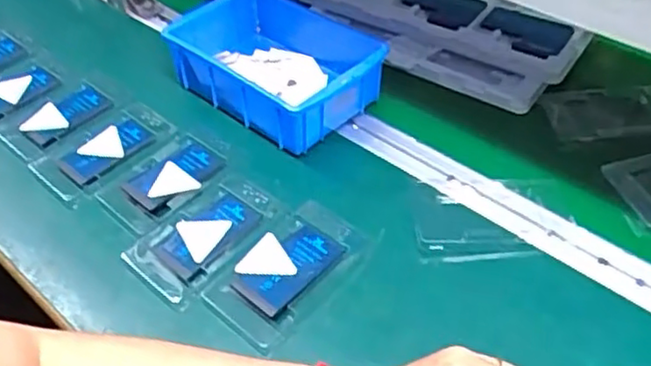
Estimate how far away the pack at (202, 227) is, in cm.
57.3
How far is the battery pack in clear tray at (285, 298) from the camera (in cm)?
53.8
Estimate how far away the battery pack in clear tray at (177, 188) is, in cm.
62.4
